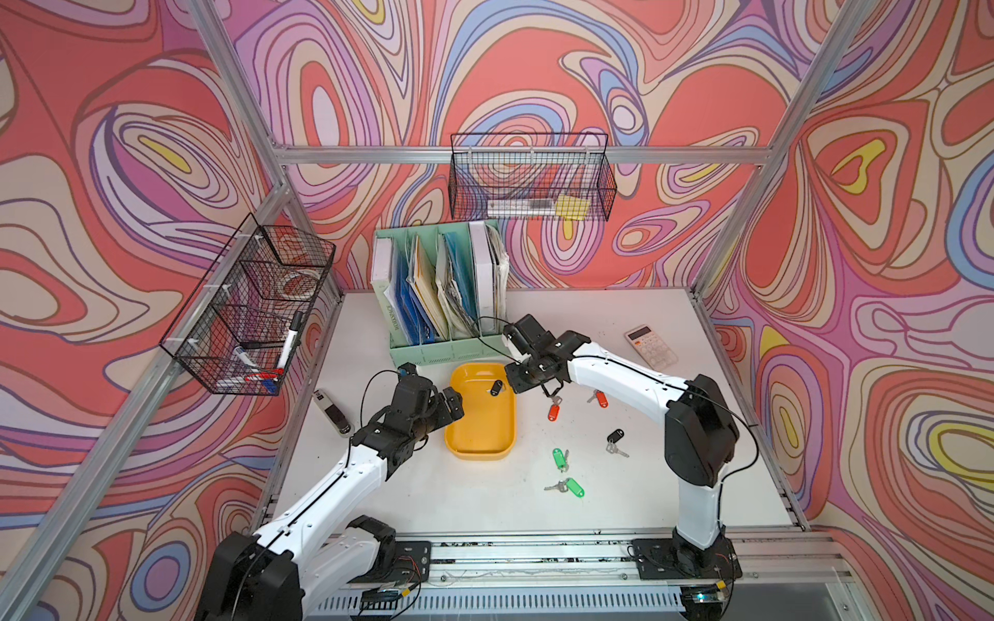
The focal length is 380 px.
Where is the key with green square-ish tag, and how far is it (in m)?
(569, 485), 0.848 m
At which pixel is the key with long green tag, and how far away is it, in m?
(561, 459), 0.887 m
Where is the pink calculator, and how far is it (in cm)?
(646, 339), 108.8 cm
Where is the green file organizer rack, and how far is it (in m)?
(440, 289), 0.926 m
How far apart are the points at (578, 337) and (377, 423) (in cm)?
37.7
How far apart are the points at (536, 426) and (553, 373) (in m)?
0.335
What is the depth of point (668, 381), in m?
0.531
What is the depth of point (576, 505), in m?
0.830
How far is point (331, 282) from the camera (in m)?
1.205
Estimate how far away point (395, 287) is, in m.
0.914
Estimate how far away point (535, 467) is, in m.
0.883
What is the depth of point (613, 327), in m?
1.138
